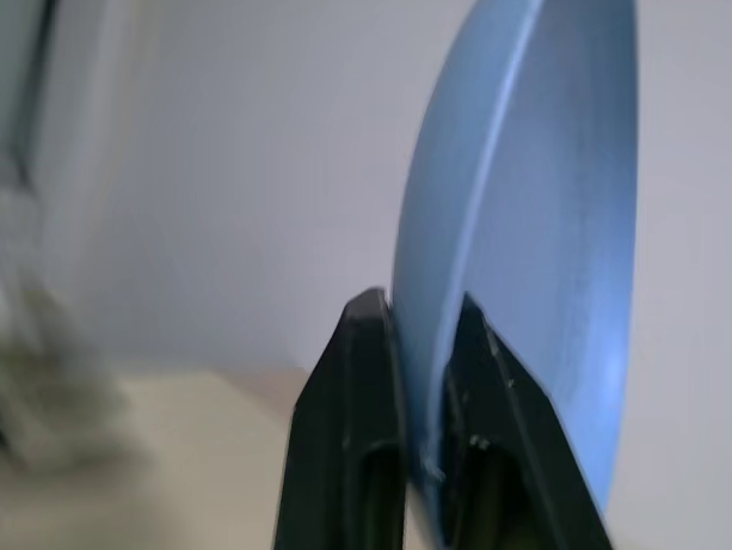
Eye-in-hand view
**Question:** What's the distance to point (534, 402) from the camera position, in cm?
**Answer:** Roughly 6.3 centimeters from the viewpoint.

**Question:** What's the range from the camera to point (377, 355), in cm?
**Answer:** It's roughly 6.4 centimeters from the lens.

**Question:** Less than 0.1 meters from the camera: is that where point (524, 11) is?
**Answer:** Yes.

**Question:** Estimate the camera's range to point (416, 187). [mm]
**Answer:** The camera is 71 millimeters from point (416, 187).

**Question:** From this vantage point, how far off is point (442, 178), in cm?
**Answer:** About 6.5 centimeters.

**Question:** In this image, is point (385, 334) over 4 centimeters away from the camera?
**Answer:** Yes.

